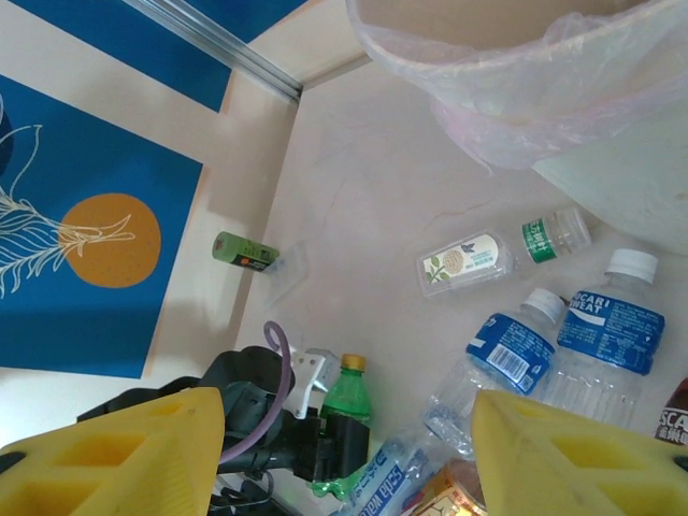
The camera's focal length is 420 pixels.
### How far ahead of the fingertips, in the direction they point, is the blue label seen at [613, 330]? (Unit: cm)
approx. 17.9 cm

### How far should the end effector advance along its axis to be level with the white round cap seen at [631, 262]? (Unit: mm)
approx. 218 mm

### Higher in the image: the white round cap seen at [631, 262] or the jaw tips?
the white round cap seen at [631, 262]

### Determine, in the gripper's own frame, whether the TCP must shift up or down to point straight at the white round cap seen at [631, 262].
down

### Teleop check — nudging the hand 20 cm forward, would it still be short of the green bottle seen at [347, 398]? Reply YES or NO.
YES

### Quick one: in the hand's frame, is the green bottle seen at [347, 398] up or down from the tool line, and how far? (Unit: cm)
down 28.4 cm

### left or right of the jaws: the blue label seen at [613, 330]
right

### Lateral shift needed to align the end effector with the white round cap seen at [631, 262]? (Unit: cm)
right 21.8 cm

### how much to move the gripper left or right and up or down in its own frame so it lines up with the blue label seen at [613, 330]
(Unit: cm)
right 19.3 cm, down 11.0 cm

